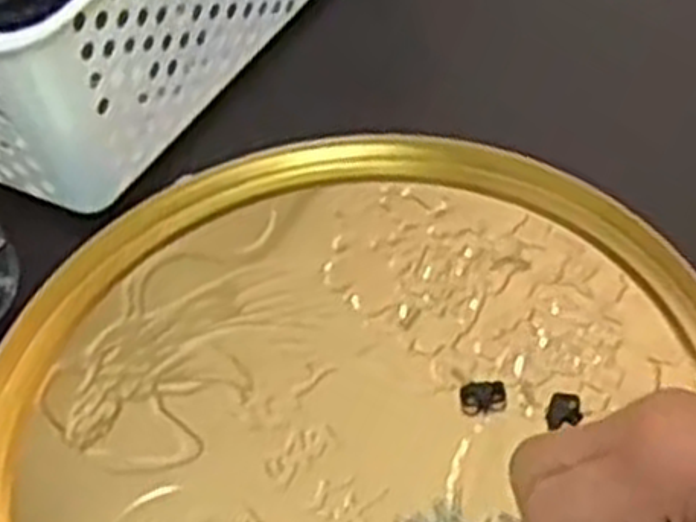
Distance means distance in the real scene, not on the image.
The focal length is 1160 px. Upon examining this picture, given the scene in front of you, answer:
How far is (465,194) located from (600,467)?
0.205 m

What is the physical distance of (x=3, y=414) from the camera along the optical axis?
1.535 ft

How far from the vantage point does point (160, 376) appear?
1.568 ft

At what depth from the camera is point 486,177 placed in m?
0.524

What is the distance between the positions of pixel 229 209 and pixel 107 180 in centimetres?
5.7

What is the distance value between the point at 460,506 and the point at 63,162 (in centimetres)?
23.0

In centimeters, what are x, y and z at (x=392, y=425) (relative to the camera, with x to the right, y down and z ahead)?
(1.7, 6.4, 45.0)

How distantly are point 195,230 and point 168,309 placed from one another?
4.2cm

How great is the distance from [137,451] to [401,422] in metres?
0.103

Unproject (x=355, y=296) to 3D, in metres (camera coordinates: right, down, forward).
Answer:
(0.004, 0.015, 0.491)

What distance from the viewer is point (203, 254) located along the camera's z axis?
0.513 meters

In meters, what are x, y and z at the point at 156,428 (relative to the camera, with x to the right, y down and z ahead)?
(-0.075, 0.066, 0.463)

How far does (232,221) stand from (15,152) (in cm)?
9.9

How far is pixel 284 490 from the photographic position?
1.437 ft

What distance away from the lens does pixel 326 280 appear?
1.637ft

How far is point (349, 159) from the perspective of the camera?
537mm

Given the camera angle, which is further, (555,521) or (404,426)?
(404,426)

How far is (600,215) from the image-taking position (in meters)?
0.503

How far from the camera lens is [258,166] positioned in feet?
1.762
